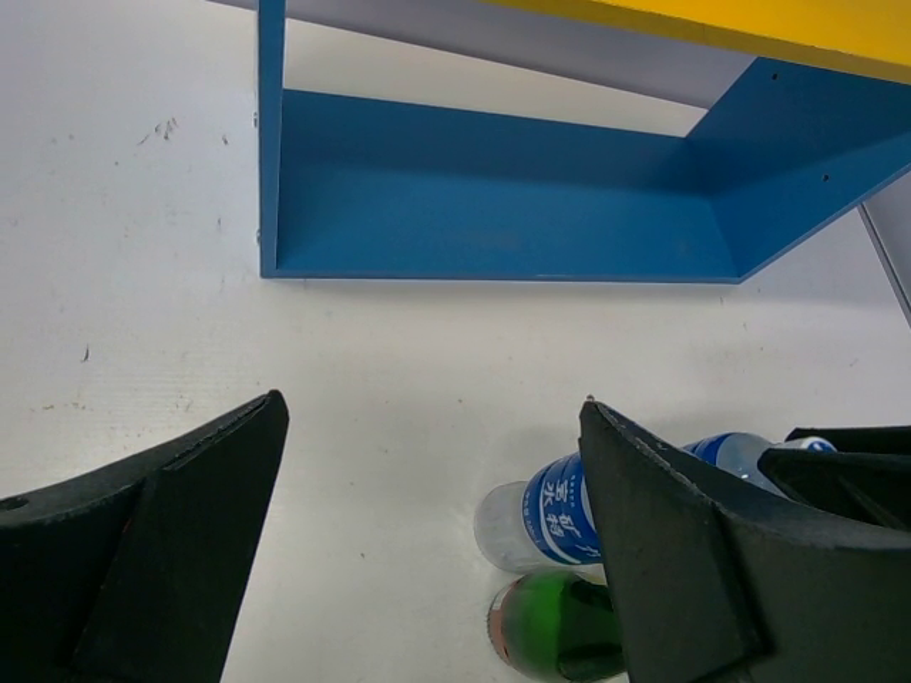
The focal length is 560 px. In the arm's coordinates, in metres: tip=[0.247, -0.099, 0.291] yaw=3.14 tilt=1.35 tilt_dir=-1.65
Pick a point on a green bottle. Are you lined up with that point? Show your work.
Green bottle: pixel (551, 622)
Spot straight below the gripper: (320, 537)
Error right in the image ~ 0.129 m
Error up in the image ~ -0.052 m
Image right, in the arm's axes = (cos(yaw), sin(yaw)) = (cos(3.14), sin(3.14)) = (-1.000, 0.002)
Image up, in the arm's axes = (-sin(yaw), cos(yaw)) = (-0.002, -1.000)
Move = error right * image right + error up * image up = 0.129 * (-1.000, 0.002) + (-0.052) * (-0.002, -1.000) = (-0.129, 0.052) m
Goal = tip + move = (0.247, -0.099) + (-0.129, 0.052) = (0.118, -0.047) m
Distance to move = sqrt((-0.129)**2 + 0.052**2) = 0.139 m
Lined up (within 0.02 m)? 0.139 >= 0.02, so no
